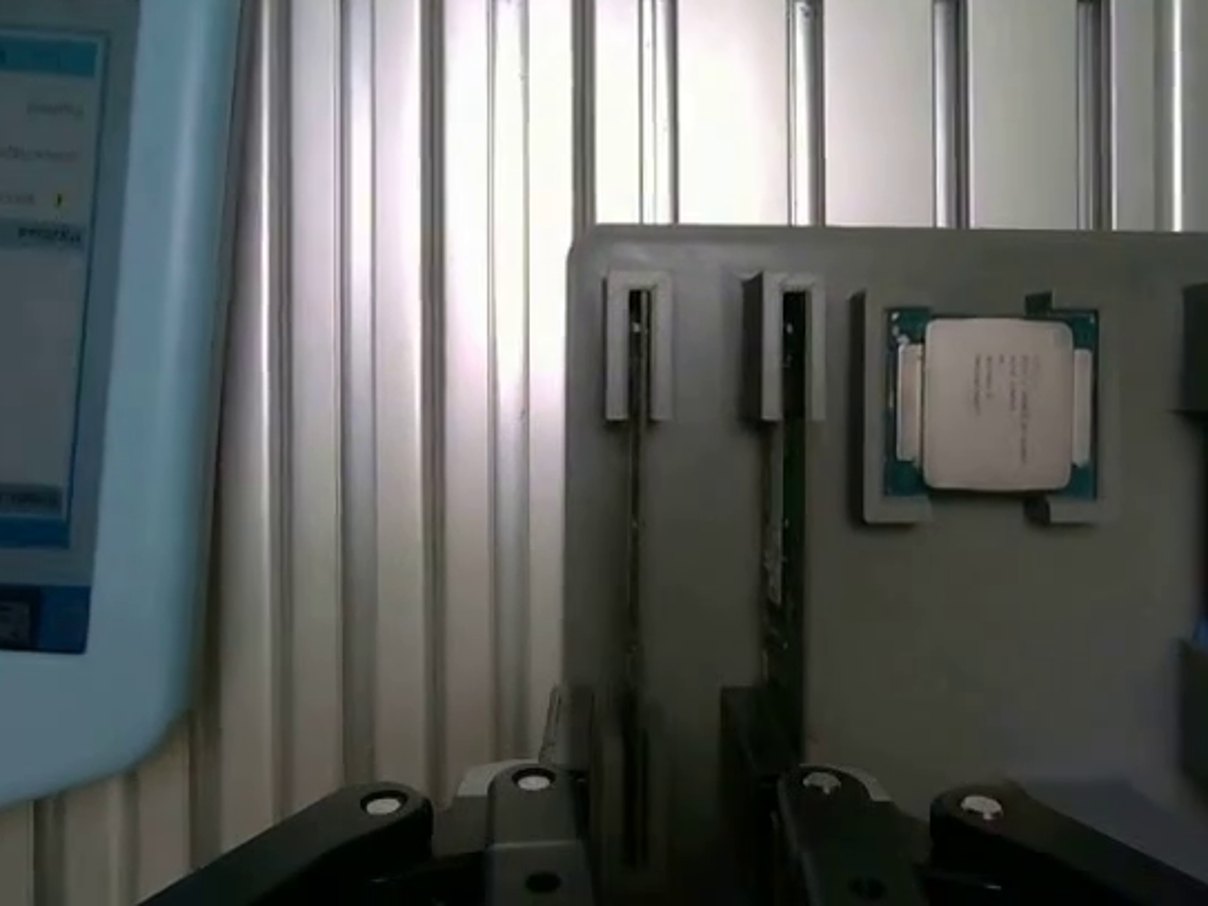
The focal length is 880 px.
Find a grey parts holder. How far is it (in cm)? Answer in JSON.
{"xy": [984, 639], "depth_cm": 22.8}
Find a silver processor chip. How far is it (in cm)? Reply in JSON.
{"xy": [999, 372], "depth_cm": 21.4}
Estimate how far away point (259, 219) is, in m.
0.231
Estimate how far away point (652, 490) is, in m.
0.226
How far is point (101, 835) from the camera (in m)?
0.229
